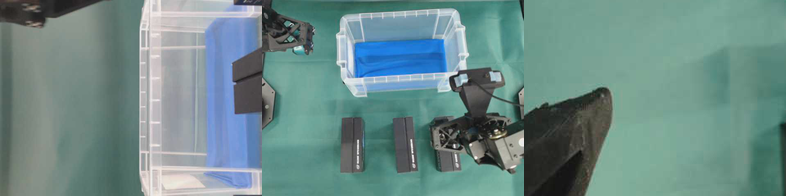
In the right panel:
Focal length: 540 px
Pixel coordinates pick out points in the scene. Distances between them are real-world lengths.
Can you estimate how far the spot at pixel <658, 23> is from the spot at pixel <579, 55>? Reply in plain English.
The vector from the spot at pixel <579, 55> to the spot at pixel <658, 23> has a length of 6.1 cm.
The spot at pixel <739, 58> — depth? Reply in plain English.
The distance from the camera to the spot at pixel <739, 58> is 39.5 cm.
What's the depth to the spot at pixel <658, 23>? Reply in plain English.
The picture puts the spot at pixel <658, 23> at a depth of 38.1 cm.
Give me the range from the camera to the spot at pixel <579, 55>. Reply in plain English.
As far as I can tell, the spot at pixel <579, 55> is 38.7 cm from the camera.
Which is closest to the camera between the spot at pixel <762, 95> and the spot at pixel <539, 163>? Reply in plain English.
In the depth comparison of the spot at pixel <762, 95> and the spot at pixel <539, 163>, the closer one is the spot at pixel <539, 163>.
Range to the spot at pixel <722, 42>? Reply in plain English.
Seen from the camera, the spot at pixel <722, 42> lies at a depth of 38.9 cm.
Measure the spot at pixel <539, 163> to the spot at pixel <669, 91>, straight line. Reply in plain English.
The actual distance between the spot at pixel <539, 163> and the spot at pixel <669, 91> is close to 29.1 cm.
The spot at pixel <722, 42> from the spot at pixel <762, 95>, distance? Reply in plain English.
From the spot at pixel <722, 42> to the spot at pixel <762, 95> it is 5.5 cm.
